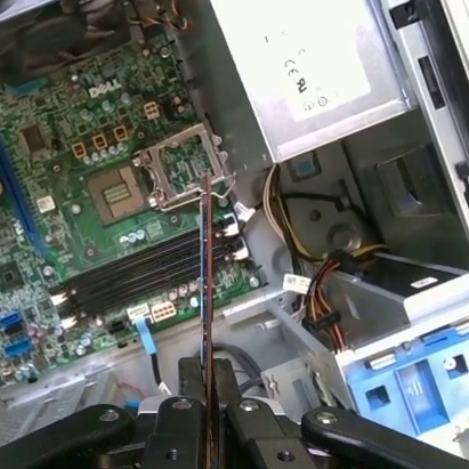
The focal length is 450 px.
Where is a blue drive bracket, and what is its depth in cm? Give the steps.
Position in the image: (451, 371)
Edges: (417, 340), (449, 421)
Size in the image = sqrt((449 - 417)**2 + (421 - 340)**2) = 87 px
Actual size ~ 4.3 cm
Depth = focal length * actual size / size in the image = 450 * 4.3 / 87 = 22.2 cm
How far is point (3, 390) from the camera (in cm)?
38.8
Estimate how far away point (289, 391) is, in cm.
34.4
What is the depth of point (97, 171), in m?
0.38
